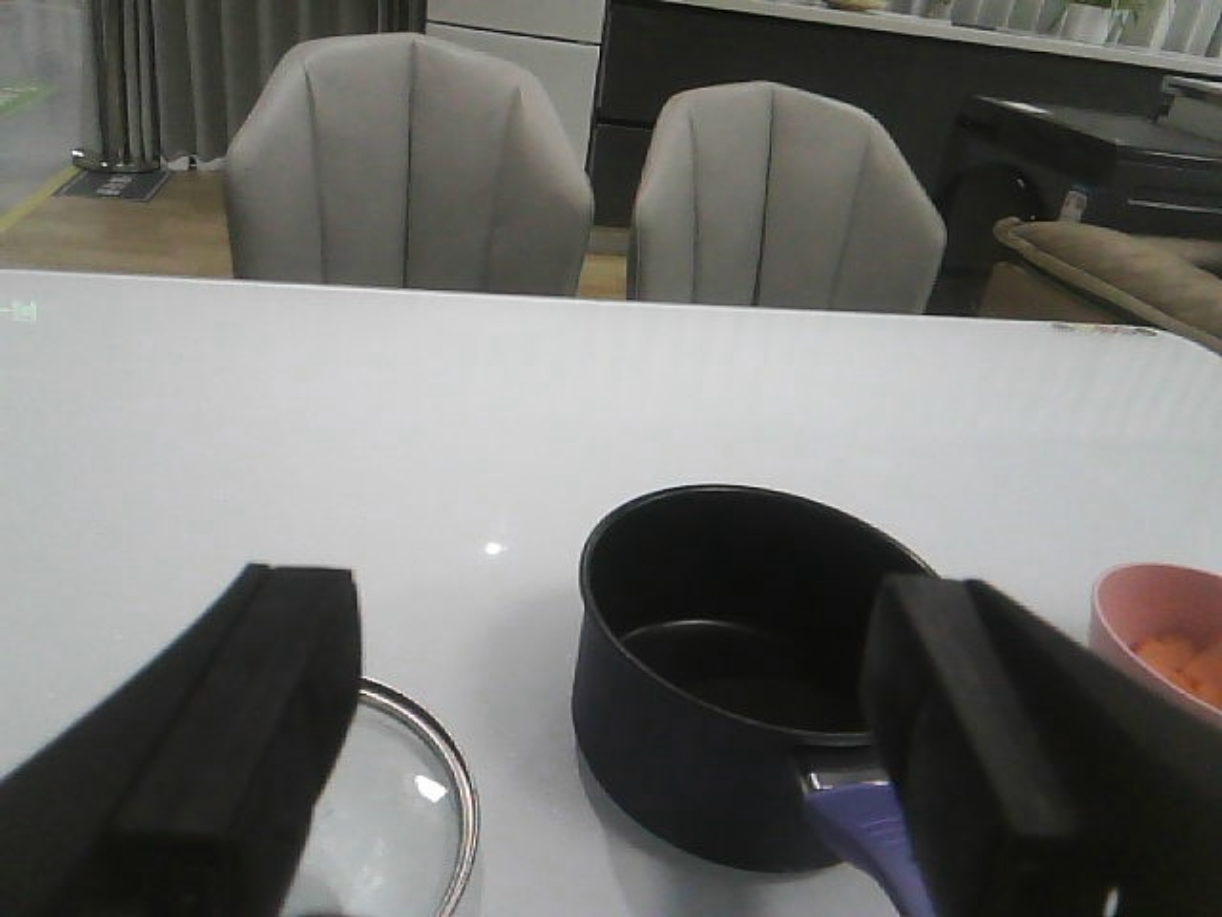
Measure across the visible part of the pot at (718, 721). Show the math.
Real size ≈ 17.6 cm
Opposite edges: (752, 488), (752, 868)
Size in the image = 868 - 488 = 380 px
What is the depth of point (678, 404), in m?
0.761
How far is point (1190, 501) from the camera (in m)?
0.726
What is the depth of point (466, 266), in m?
1.366
